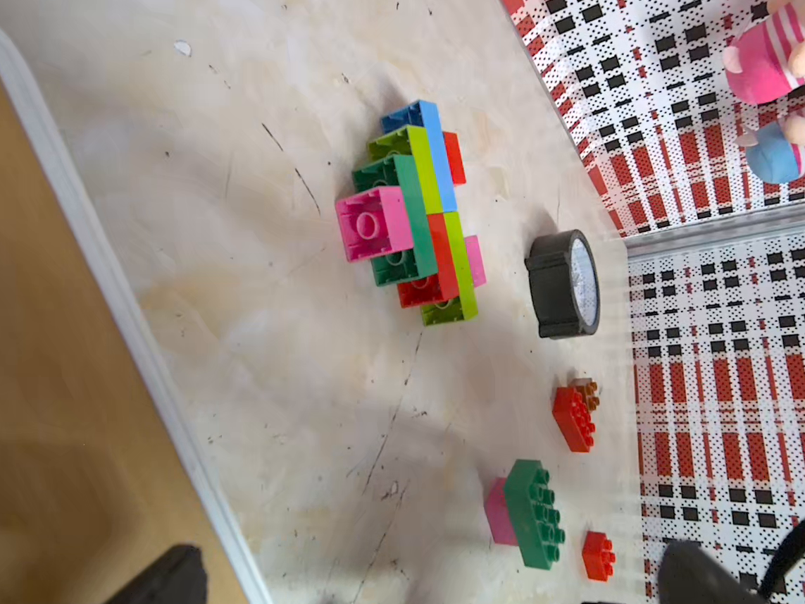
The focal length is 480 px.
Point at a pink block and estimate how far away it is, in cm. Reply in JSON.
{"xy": [372, 213], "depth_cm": 24.9}
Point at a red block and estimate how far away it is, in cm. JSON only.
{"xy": [570, 404], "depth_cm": 47.8}
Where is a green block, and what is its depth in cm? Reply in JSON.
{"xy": [527, 490], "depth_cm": 32.7}
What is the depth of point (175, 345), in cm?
17.6
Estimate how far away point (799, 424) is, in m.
0.731
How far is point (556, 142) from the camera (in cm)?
61.1
